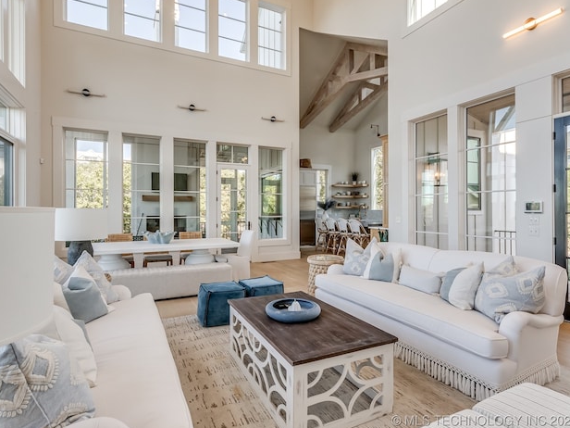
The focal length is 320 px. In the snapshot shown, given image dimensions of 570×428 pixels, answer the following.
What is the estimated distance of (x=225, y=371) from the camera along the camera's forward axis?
238 centimetres

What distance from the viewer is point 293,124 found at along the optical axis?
760 cm

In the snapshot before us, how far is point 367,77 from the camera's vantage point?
722cm

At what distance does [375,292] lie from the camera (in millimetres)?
2934

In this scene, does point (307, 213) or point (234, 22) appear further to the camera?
point (307, 213)

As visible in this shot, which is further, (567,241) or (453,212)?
(453,212)

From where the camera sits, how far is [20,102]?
4.26 m

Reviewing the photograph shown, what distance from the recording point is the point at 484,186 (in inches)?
167

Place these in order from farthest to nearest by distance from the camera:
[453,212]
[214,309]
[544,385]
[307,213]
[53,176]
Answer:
1. [307,213]
2. [53,176]
3. [453,212]
4. [214,309]
5. [544,385]

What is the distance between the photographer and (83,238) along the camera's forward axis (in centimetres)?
286

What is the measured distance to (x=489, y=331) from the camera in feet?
6.63

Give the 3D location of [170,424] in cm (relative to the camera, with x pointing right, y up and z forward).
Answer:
(-43, -79, 122)

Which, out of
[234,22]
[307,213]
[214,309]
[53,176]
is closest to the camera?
[214,309]

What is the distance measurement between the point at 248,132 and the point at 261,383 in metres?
5.80

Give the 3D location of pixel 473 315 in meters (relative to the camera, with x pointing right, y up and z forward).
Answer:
(1.33, -0.72, 2.29)

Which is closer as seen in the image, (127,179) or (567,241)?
(567,241)

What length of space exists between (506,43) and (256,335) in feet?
14.2

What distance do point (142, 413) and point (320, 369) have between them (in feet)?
2.90

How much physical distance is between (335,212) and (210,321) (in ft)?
25.4

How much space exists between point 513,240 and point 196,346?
3769 millimetres

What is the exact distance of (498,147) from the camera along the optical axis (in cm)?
407

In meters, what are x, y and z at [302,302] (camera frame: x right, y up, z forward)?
(0.13, -0.67, 2.47)

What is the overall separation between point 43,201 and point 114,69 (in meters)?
2.67
